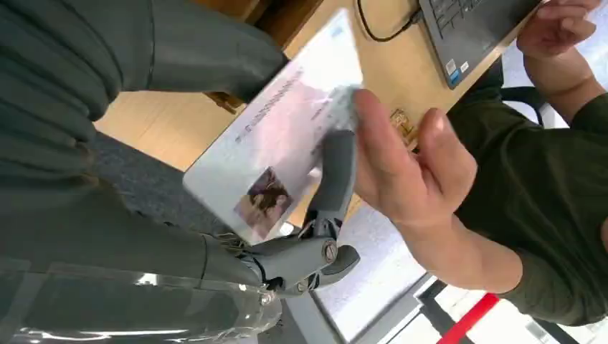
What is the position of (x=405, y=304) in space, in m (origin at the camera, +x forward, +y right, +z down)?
(3.095, 1.011, 1.306)

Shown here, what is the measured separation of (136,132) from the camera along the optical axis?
0.340 meters

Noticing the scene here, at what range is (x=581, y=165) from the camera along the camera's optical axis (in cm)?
64.7

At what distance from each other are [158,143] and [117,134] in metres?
0.042

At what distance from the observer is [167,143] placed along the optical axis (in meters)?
0.364

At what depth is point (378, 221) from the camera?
2115 millimetres

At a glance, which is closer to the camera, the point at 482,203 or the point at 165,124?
the point at 165,124

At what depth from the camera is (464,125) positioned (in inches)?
32.48

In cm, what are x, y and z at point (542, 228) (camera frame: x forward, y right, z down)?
(63.4, 49.1, 11.3)

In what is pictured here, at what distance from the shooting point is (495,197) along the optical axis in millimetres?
718

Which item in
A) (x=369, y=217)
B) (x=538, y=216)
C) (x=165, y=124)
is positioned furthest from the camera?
(x=369, y=217)

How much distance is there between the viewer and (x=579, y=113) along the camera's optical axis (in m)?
0.706

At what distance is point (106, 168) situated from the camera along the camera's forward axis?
1.089 m

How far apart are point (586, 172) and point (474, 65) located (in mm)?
348

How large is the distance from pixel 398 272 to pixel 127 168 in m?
2.359

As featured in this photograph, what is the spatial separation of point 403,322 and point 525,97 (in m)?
2.758

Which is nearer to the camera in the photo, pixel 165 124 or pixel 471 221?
pixel 165 124
